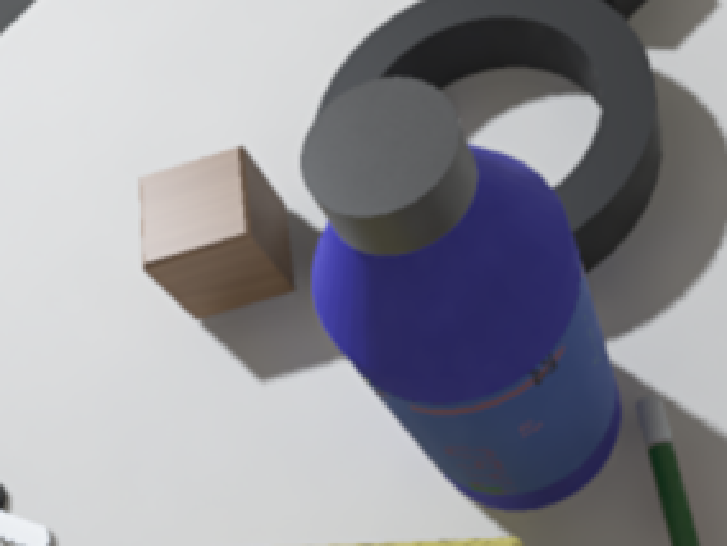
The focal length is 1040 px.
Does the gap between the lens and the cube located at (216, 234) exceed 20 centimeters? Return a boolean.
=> True
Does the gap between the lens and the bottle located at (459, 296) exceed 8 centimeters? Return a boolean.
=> True
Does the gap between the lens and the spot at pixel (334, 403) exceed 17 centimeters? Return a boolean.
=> True
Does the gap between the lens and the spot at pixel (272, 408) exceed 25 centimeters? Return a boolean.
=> True
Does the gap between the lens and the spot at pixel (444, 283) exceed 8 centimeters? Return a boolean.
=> True
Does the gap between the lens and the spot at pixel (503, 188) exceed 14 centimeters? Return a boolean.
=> True
